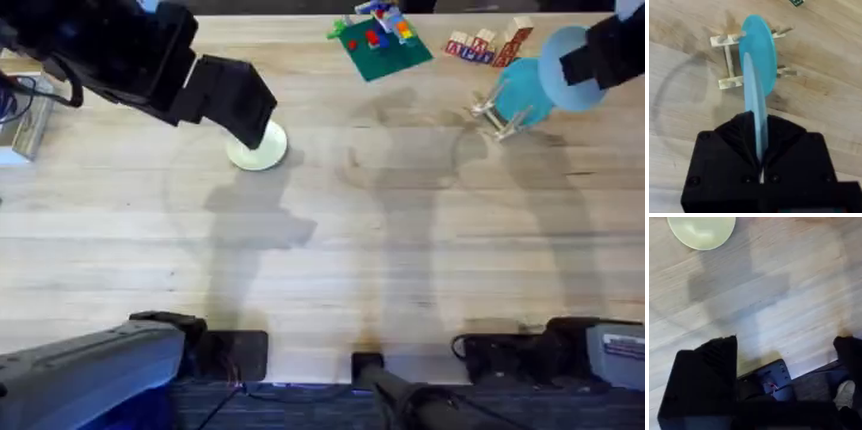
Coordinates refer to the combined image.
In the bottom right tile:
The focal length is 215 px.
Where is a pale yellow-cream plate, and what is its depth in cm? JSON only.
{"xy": [702, 230], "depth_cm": 37.6}
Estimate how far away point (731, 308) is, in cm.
43.9
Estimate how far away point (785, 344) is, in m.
0.49
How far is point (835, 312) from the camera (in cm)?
48.0
